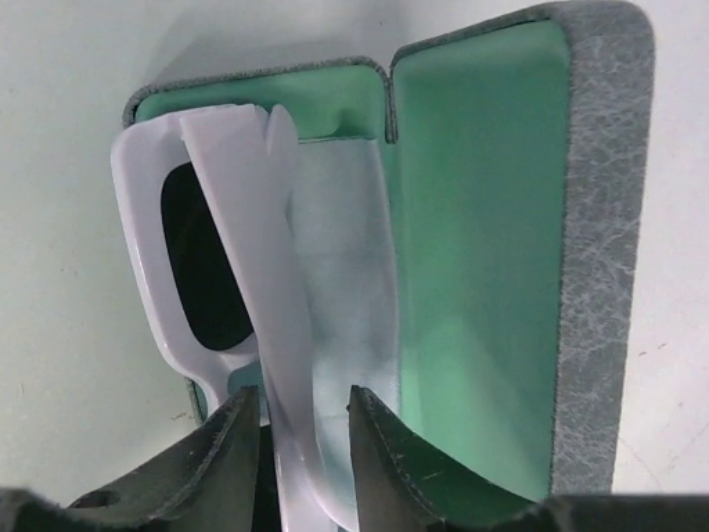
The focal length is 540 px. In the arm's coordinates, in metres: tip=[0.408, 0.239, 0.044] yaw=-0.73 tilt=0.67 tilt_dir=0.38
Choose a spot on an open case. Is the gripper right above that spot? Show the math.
Open case: pixel (591, 277)
Where the gripper would land: (302, 397)
Gap right in the image ~ 0.029 m
Gap up in the image ~ 0.042 m
Image right, in the arm's axes = (cos(yaw), sin(yaw)) = (cos(-0.73), sin(-0.73)) = (0.745, -0.667)
Image up, in the arm's axes = (-sin(yaw), cos(yaw)) = (0.667, 0.745)
Move = gap right * image right + gap up * image up = 0.029 * (0.745, -0.667) + 0.042 * (0.667, 0.745) = (0.050, 0.012) m
Target = tip + move = (0.408, 0.239) + (0.050, 0.012) = (0.458, 0.251) m
Distance to move = sqrt(0.050**2 + 0.012**2) = 0.051 m
Lined up (within 0.02 m)? 0.051 >= 0.02, so no
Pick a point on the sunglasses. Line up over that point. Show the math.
Sunglasses: pixel (141, 236)
Where the gripper would land: (302, 397)
Gap right in the image ~ -0.039 m
Gap up in the image ~ 0.045 m
Image right, in the arm's axes = (cos(yaw), sin(yaw)) = (cos(-0.73), sin(-0.73)) = (0.745, -0.667)
Image up, in the arm's axes = (-sin(yaw), cos(yaw)) = (0.667, 0.745)
Move = gap right * image right + gap up * image up = -0.039 * (0.745, -0.667) + 0.045 * (0.667, 0.745) = (0.001, 0.060) m
Target = tip + move = (0.408, 0.239) + (0.001, 0.060) = (0.409, 0.299) m
Distance to move = sqrt(0.001**2 + 0.060**2) = 0.060 m
Already lined up (within 0.02 m)? 0.060 >= 0.02, so no
